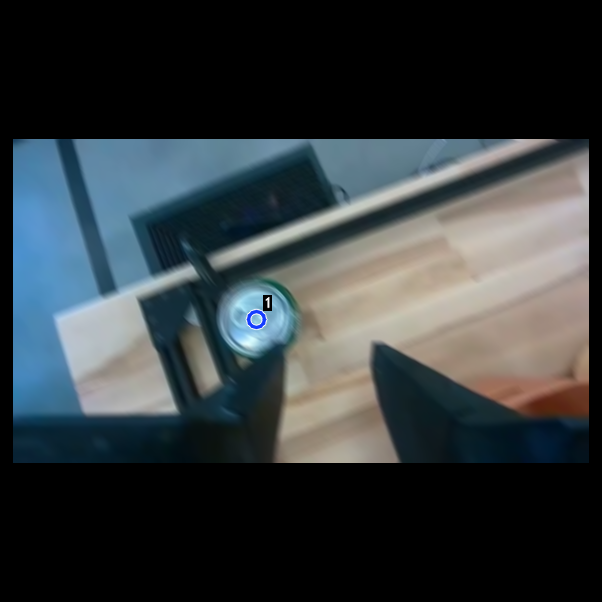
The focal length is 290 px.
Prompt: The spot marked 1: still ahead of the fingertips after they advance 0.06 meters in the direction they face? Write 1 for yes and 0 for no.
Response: 1

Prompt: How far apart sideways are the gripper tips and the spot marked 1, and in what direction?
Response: left: 0.045 meters

